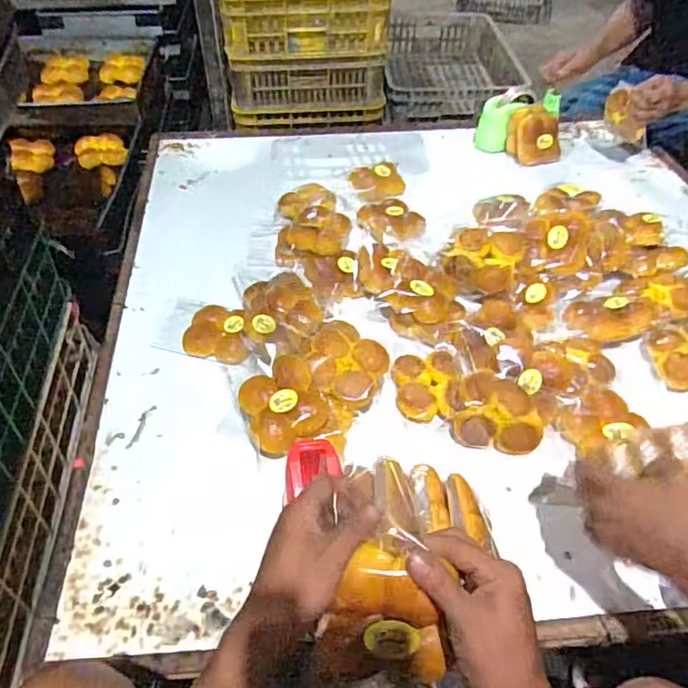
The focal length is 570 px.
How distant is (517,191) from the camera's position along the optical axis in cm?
127.5

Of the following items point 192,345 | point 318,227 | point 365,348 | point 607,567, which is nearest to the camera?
point 607,567

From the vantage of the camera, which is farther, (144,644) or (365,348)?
(365,348)

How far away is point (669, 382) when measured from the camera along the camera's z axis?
89.0cm

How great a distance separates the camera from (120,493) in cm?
76.3

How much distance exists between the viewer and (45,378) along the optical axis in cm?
72.0

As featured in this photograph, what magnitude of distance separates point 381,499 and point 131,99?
1185mm

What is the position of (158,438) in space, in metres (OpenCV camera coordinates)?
(-0.276, 0.139, 0.826)

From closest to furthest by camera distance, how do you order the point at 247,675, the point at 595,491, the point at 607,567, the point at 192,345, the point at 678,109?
the point at 247,675
the point at 595,491
the point at 607,567
the point at 192,345
the point at 678,109

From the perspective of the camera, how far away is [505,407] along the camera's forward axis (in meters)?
0.797

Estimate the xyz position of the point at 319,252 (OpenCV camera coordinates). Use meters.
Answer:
(-0.047, -0.170, 1.056)

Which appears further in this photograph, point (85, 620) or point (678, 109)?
point (678, 109)

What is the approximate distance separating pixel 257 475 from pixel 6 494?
1.031 feet

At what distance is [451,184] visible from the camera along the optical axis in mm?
1311

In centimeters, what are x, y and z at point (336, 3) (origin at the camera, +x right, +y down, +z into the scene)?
(-1.9, -83.3, 139.1)

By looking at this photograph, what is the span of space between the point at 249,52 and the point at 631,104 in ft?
2.982

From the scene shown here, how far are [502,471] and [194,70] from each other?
4.924ft

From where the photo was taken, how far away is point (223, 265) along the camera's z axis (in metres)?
1.068

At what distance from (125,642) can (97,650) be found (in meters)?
0.032

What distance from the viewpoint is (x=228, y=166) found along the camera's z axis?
135.3 centimetres

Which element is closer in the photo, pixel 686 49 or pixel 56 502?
pixel 56 502

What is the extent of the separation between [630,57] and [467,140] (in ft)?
1.736

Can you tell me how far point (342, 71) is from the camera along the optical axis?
1488 mm
